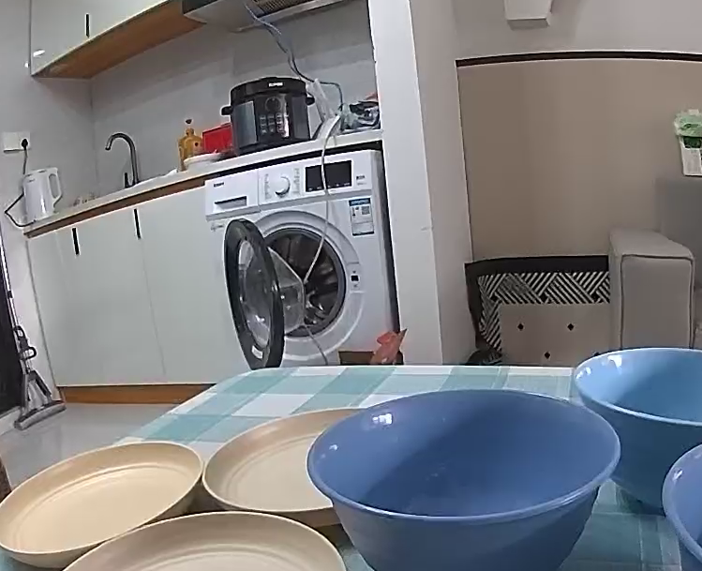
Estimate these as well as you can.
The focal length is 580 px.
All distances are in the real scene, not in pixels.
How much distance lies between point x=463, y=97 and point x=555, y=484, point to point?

2.01 meters

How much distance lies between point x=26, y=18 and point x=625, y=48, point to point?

2.77 meters

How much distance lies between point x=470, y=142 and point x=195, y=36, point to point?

1.45 meters

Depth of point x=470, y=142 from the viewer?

2.13 meters

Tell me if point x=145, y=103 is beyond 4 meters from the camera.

No

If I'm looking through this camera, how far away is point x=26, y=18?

2.44 meters

